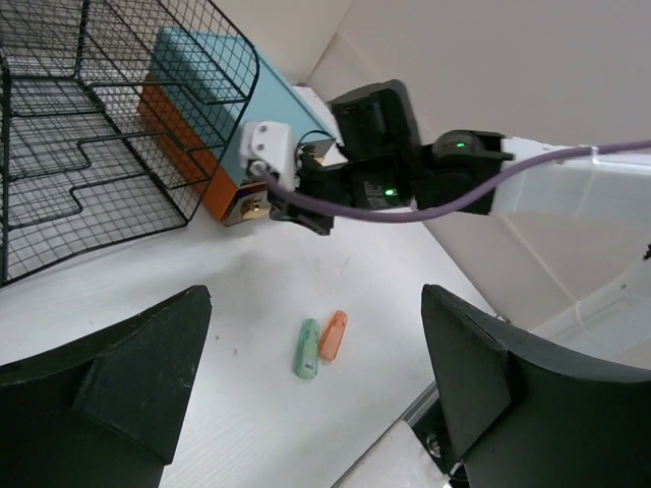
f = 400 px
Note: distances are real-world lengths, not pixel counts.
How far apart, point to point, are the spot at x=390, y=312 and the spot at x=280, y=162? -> 0.370 metres
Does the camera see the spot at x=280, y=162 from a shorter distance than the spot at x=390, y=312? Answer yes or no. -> Yes.
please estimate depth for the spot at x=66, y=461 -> I'd say 0.070 metres.
